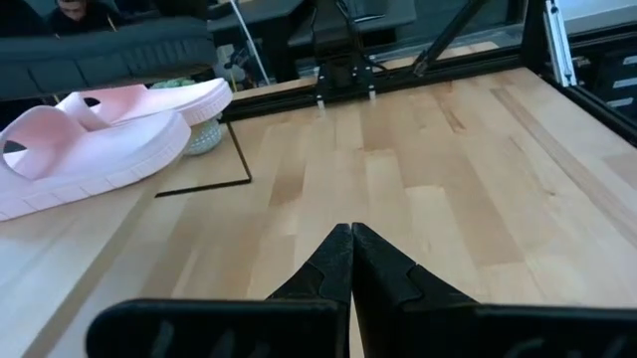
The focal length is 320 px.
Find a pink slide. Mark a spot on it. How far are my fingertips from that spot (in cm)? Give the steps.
Where the fingertips would meet: at (351, 238), depth ≈ 11.0 cm
Pink slide: at (200, 99), depth ≈ 33.7 cm
Forward = object depth - fingertip depth = 33.7 - 11.0 = 22.7 cm
Right of the fingertips ≈ -13.7 cm
Down from the fingertips ≈ -10.5 cm
Total distance = sqrt(forward^2 + right^2 + down^2) = sqrt(22.7^2 + (-13.7)^2 + (-10.5)^2) = 28.5 cm
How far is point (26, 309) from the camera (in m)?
0.19
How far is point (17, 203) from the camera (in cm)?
27.7
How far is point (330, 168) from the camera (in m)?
0.49
